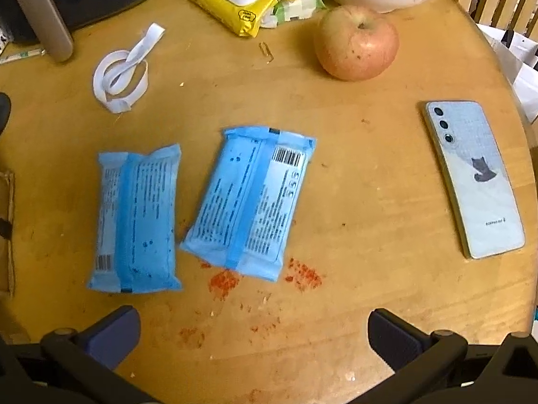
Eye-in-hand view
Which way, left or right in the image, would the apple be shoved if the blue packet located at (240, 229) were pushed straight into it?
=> right
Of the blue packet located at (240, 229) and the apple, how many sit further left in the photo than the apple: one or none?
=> one
